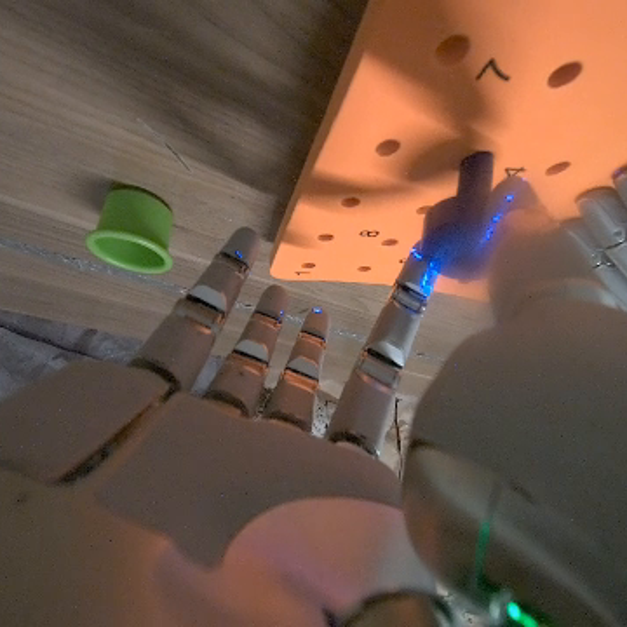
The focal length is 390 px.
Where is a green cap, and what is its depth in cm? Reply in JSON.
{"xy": [136, 227], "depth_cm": 22.6}
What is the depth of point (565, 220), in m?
0.211
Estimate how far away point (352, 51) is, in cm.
13.8
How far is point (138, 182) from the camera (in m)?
0.230
